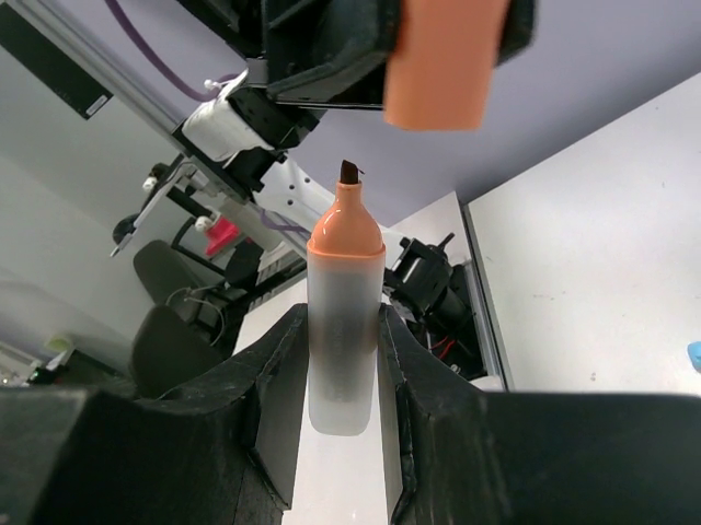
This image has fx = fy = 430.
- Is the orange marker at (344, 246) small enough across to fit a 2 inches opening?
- Yes
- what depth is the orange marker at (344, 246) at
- Approximately 129 millimeters
